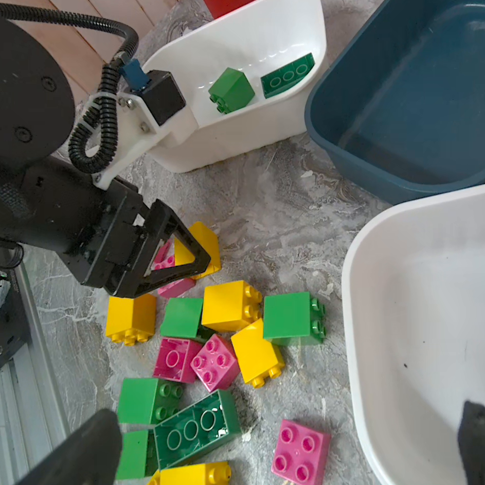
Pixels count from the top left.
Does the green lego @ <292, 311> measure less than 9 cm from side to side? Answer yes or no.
Yes
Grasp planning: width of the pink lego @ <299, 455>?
About 3.5 cm
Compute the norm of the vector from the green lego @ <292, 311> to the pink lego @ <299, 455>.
About 8.9 cm
